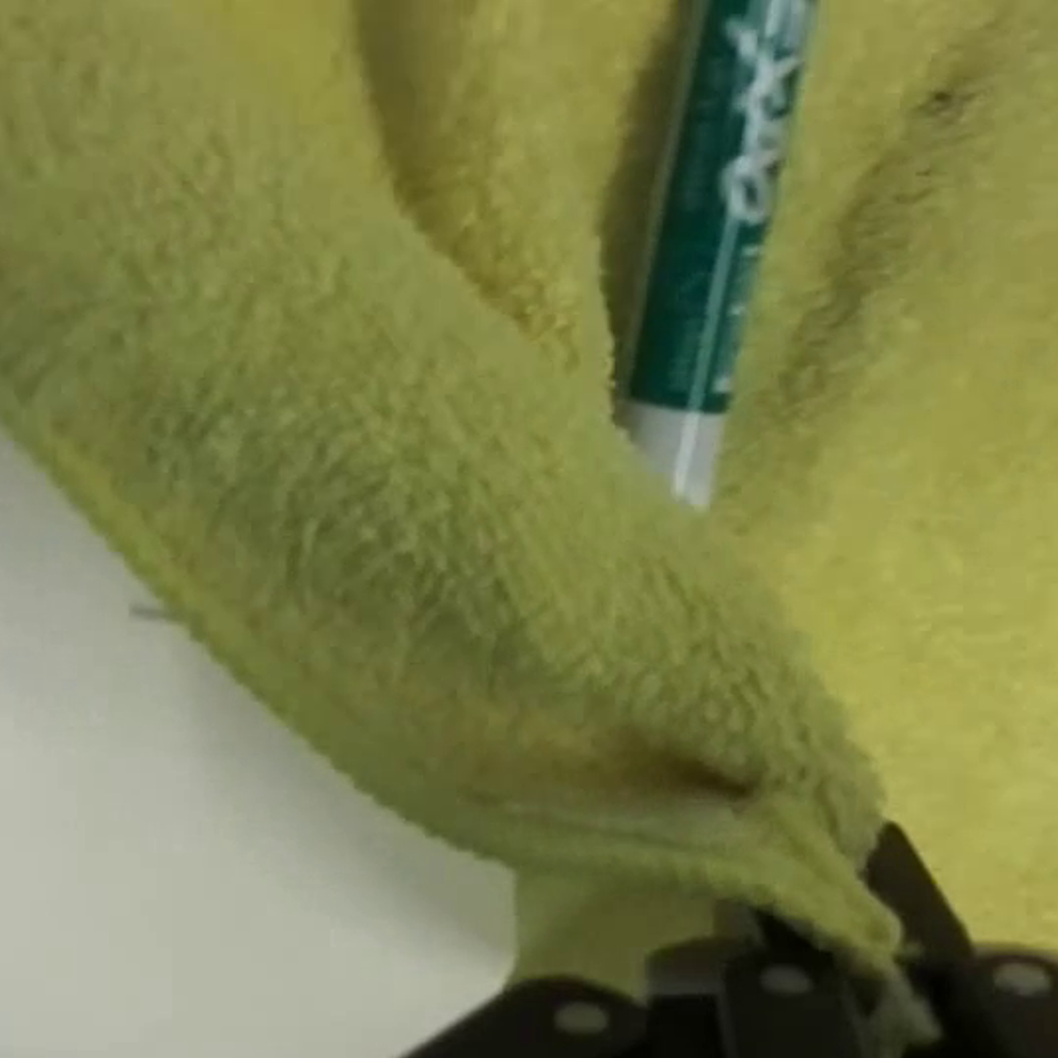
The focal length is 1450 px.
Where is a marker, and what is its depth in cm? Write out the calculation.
Position in the image: (705, 163)
Edges: (656, 231), (760, 253)
Size in the image = sqrt((760 - 656)^2 + (253 - 231)^2) = 106 px
True size: about 1.7 cm
Depth = focal length * true size / size in the image = 1450 * 1.7 / 106 = 23.3 cm
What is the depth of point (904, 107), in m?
0.234
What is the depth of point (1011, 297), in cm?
24.8
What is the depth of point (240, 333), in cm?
15.0
